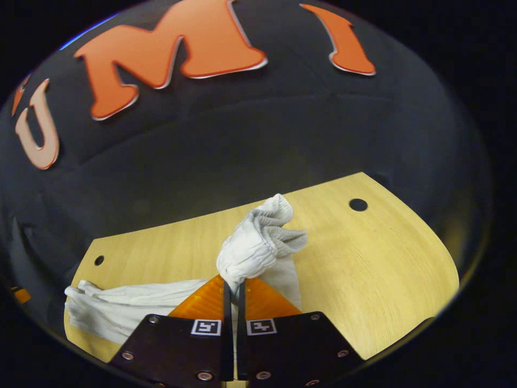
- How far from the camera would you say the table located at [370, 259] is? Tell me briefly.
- It's roughly 213 millimeters from the lens.
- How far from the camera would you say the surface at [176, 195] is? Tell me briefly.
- It's roughly 363 millimeters from the lens.
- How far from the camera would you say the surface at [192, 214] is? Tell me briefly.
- It's roughly 399 millimeters from the lens.
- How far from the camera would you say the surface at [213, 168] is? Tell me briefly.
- It's roughly 351 millimeters from the lens.
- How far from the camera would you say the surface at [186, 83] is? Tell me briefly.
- It's roughly 239 millimeters from the lens.
